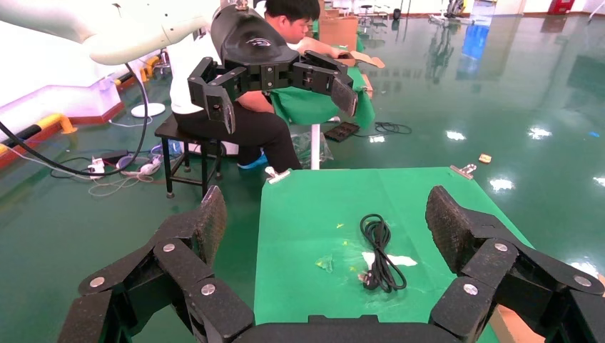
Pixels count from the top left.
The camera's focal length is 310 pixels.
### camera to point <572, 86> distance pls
3.48 m.

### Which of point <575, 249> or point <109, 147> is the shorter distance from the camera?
Point <575, 249>.

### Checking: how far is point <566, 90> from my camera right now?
3.36 m.

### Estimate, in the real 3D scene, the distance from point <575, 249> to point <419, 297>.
1.53 m.

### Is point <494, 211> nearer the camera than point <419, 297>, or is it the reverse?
Point <419, 297>.

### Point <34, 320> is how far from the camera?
1.22 m.

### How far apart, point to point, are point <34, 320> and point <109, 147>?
1.35 m.

